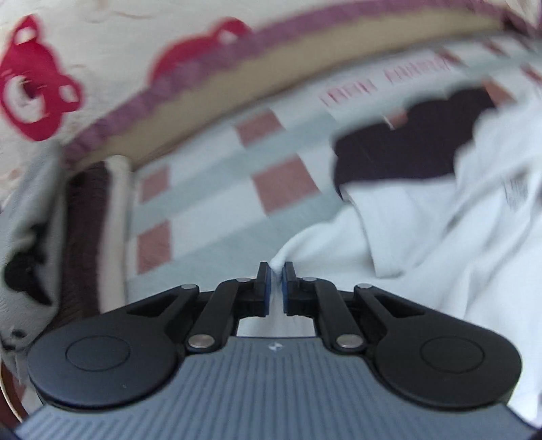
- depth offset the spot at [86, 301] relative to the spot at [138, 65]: -8.8 centimeters
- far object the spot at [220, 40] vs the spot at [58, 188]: The spot at [220, 40]
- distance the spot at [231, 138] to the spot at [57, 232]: 31.1 centimeters
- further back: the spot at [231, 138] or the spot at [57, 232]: The spot at [231, 138]
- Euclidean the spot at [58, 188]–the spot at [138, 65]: 23.2 centimeters
